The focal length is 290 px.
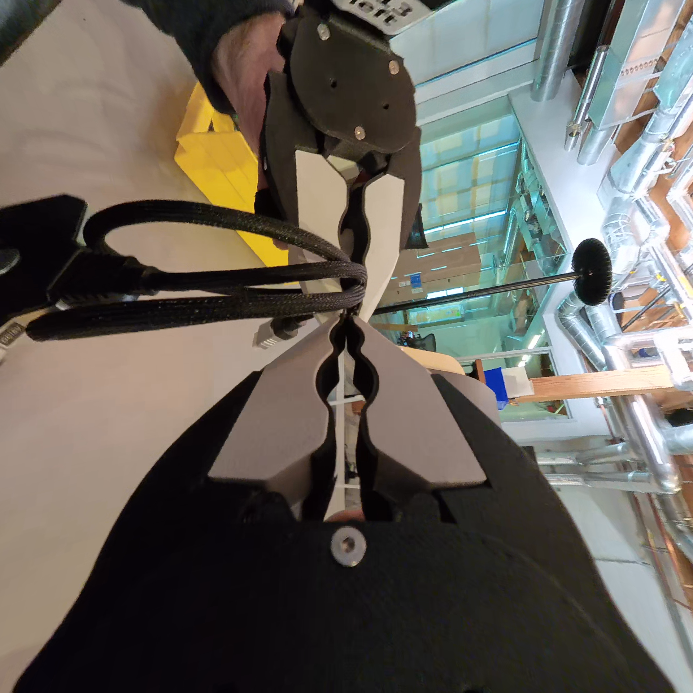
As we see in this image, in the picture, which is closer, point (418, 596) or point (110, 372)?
point (418, 596)

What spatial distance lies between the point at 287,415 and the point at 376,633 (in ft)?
0.158

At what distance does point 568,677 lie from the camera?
0.037 m

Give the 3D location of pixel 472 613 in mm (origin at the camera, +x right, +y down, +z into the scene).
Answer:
(18, 39, 43)

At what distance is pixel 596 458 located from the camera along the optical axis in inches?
127.46

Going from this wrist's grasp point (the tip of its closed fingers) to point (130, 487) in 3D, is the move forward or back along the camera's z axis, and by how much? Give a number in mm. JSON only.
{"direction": "forward", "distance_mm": 105}

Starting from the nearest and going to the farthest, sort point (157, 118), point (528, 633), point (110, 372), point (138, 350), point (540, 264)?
point (528, 633) < point (110, 372) < point (138, 350) < point (157, 118) < point (540, 264)

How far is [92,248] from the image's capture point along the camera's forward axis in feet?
0.333

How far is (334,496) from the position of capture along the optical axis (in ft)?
2.214

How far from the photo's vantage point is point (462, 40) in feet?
12.718

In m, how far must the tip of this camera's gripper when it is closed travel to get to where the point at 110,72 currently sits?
0.384

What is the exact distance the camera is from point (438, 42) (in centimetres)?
387.9

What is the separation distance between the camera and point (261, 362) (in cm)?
47.6

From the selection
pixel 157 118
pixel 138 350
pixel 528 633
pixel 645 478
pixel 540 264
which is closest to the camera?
pixel 528 633

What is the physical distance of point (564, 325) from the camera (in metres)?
3.551

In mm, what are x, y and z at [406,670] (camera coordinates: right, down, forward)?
(8, 42, 38)

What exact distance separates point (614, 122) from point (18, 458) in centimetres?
448.4

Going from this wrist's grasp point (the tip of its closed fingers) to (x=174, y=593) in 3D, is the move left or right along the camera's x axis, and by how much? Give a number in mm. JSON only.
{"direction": "left", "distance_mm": 27}

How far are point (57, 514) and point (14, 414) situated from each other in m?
0.077

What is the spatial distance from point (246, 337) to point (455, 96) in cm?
558.0

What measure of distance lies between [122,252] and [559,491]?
4.999 metres

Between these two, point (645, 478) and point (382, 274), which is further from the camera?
point (645, 478)

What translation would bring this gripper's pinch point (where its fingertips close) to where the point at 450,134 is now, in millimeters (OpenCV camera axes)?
(1629, -3314, 4412)

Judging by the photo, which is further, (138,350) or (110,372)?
(138,350)

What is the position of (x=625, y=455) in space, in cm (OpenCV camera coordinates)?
(261.2, 101.9, 272.3)

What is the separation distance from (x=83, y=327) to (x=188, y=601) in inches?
2.61

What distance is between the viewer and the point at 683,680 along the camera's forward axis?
2.902 m
